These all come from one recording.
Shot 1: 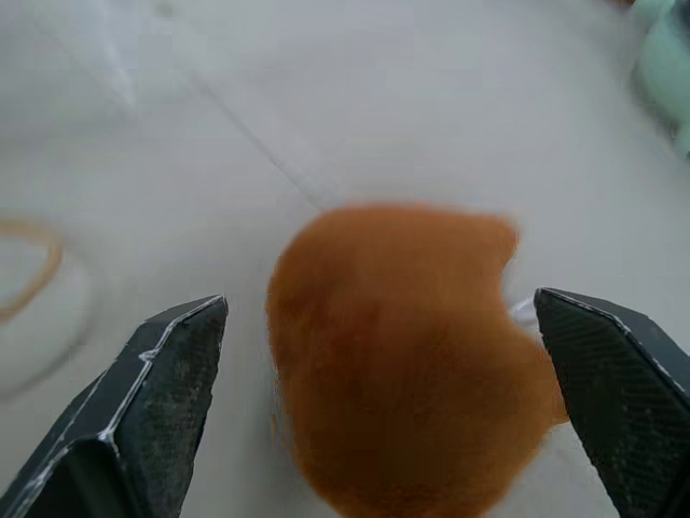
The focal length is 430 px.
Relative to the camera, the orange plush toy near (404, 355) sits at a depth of nine centimetres.
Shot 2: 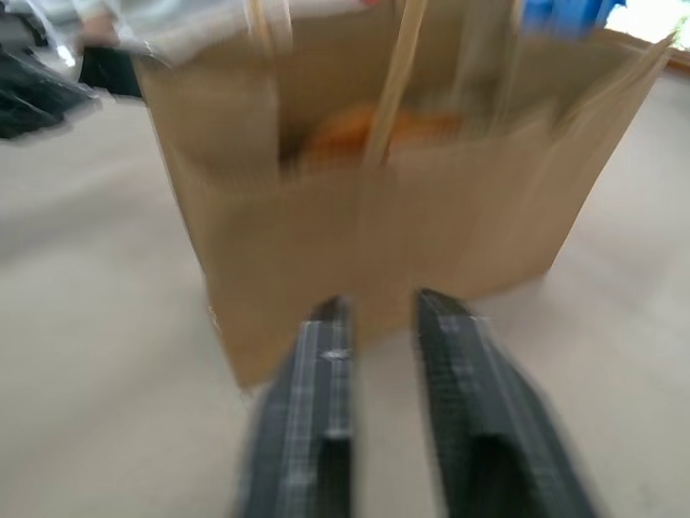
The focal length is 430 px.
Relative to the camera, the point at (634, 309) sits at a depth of twenty-two centimetres.
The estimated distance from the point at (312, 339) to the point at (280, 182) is six centimetres.
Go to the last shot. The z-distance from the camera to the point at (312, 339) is seven centimetres.
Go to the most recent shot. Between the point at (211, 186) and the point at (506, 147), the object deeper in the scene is the point at (506, 147).
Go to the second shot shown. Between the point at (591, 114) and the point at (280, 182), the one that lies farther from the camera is the point at (591, 114).
